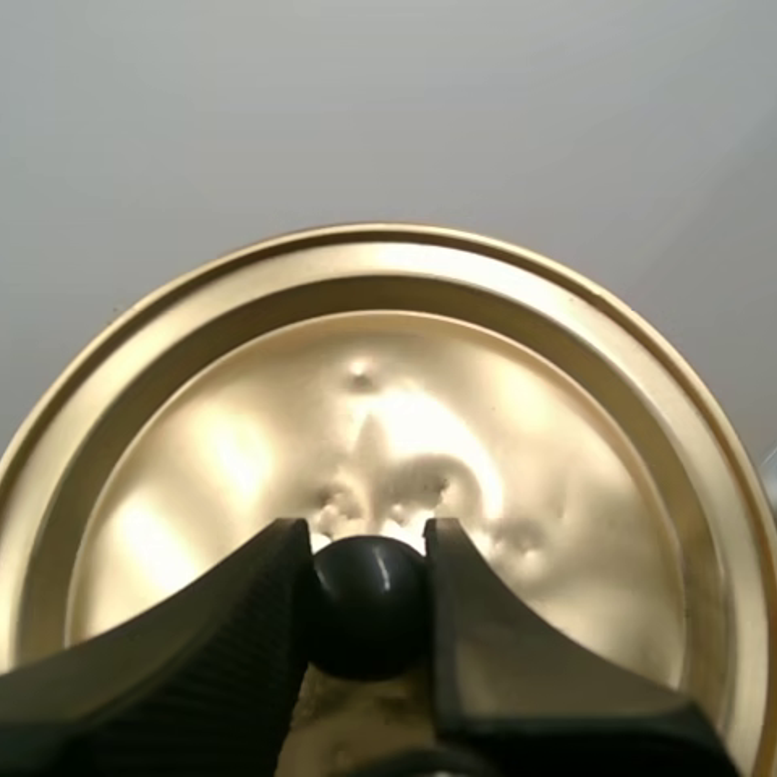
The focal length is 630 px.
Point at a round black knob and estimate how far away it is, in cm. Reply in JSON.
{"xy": [368, 615], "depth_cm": 11.2}
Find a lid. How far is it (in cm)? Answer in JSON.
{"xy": [379, 379], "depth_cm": 15.5}
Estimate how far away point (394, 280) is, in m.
0.15
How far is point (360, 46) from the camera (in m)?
0.37
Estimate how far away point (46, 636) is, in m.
0.14
